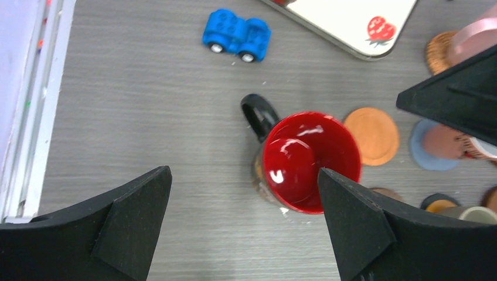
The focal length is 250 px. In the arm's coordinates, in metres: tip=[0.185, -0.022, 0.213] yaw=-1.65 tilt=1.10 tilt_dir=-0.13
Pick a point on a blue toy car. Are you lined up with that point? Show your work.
Blue toy car: pixel (237, 36)
Spot straight below the gripper: (232, 187)
Gap right in the image ≈ 0.003 m
Gap up in the image ≈ 0.207 m
Image right, in the arm's axes = (cos(yaw), sin(yaw)) = (cos(-1.65), sin(-1.65)) = (-0.079, -0.997)
Image up, in the arm's axes = (-sin(yaw), cos(yaw)) = (0.997, -0.079)
Move = gap right * image right + gap up * image up = 0.003 * (-0.079, -0.997) + 0.207 * (0.997, -0.079) = (0.206, -0.019) m
Target = tip + move = (0.185, -0.022) + (0.206, -0.019) = (0.391, -0.041) m
Length of the move = sqrt(0.206^2 + (-0.019)^2) = 0.207 m
Lined up (within 0.02 m)? 0.207 >= 0.02, so no
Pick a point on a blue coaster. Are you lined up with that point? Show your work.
Blue coaster: pixel (432, 163)
Spot straight below the gripper: (232, 187)
Gap right in the image ≈ 0.303 m
Gap up in the image ≈ 0.035 m
Image right, in the arm's axes = (cos(yaw), sin(yaw)) = (cos(-1.65), sin(-1.65)) = (-0.079, -0.997)
Image up, in the arm's axes = (-sin(yaw), cos(yaw)) = (0.997, -0.079)
Move = gap right * image right + gap up * image up = 0.303 * (-0.079, -0.997) + 0.035 * (0.997, -0.079) = (0.011, -0.305) m
Target = tip + move = (0.185, -0.022) + (0.011, -0.305) = (0.196, -0.327) m
Length of the move = sqrt(0.011^2 + (-0.305)^2) = 0.305 m
Lined up (within 0.02 m)? 0.305 >= 0.02, so no
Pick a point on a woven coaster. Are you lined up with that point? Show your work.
Woven coaster: pixel (439, 64)
Spot straight below the gripper: (232, 187)
Gap right in the image ≈ 0.338 m
Gap up in the image ≈ 0.199 m
Image right, in the arm's axes = (cos(yaw), sin(yaw)) = (cos(-1.65), sin(-1.65)) = (-0.079, -0.997)
Image up, in the arm's axes = (-sin(yaw), cos(yaw)) = (0.997, -0.079)
Move = gap right * image right + gap up * image up = 0.338 * (-0.079, -0.997) + 0.199 * (0.997, -0.079) = (0.172, -0.353) m
Target = tip + move = (0.185, -0.022) + (0.172, -0.353) = (0.357, -0.375) m
Length of the move = sqrt(0.172^2 + (-0.353)^2) = 0.393 m
Lined up (within 0.02 m)? 0.393 >= 0.02, so no
